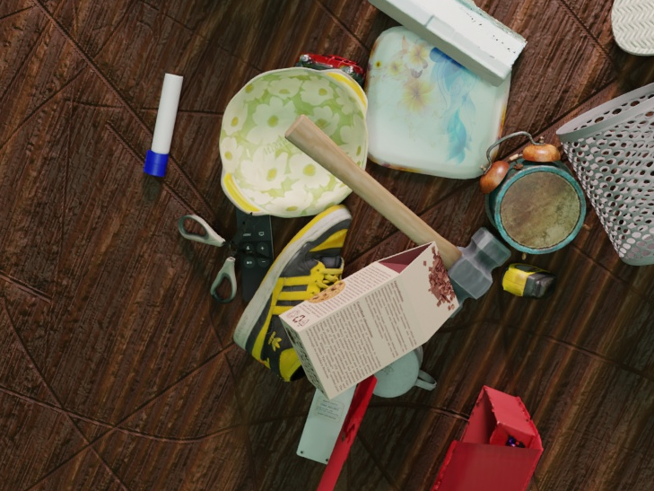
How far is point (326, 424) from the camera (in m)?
1.113
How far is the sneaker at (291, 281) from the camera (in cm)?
104.2
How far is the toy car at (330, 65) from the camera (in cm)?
105.5
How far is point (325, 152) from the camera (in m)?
1.001
